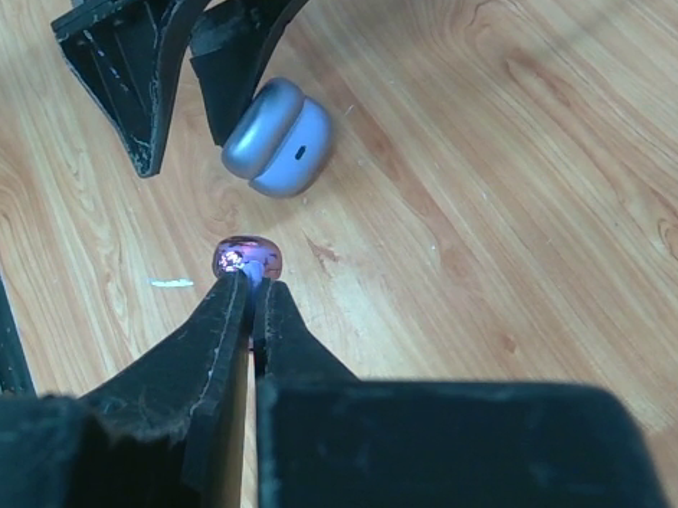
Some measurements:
The distance separating the point at (213, 182) and the pale purple earbud at (246, 259) is roughly 10.3 inches.
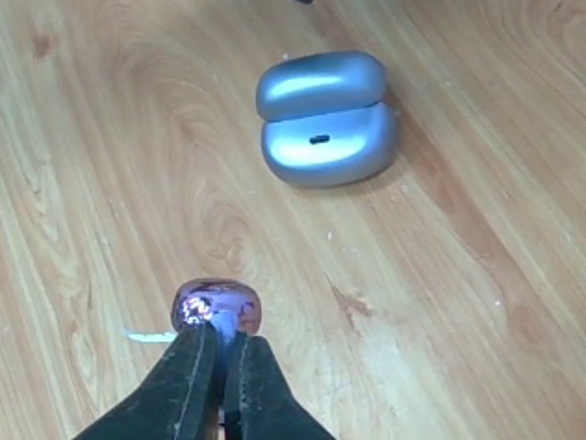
The distance separating the point at (282, 151) and the pale purple earbud at (216, 307) is roughly 8.9 inches.
